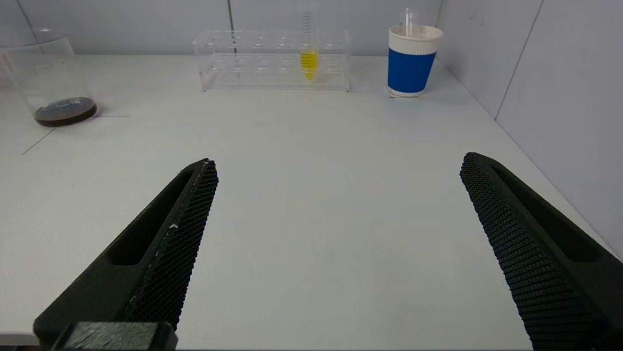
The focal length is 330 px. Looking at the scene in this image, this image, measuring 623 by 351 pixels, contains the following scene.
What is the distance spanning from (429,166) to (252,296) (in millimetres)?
238

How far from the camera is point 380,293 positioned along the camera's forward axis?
0.238 metres

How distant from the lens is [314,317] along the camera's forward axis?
0.223 metres

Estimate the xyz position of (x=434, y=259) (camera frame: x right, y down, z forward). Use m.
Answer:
(0.100, 0.068, 0.262)

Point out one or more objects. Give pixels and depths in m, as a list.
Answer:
- worktop (311, 160): 0.371 m

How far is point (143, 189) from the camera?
0.329 metres

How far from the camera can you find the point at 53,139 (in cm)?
40.5

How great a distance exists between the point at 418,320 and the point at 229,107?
1.232 feet

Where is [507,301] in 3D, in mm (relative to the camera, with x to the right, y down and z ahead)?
(142, 92, 232)

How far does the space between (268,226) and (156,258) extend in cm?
21.4

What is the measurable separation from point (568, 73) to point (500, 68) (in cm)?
12.2

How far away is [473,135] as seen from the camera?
1.371 feet

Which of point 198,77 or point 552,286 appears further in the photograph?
point 198,77

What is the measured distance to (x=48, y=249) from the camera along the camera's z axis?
26.9 cm

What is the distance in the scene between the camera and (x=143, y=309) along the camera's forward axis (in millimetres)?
70

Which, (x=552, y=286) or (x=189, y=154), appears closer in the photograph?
(x=552, y=286)

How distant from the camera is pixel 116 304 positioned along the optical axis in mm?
66

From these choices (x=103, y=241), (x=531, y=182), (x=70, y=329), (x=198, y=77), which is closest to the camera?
(x=70, y=329)
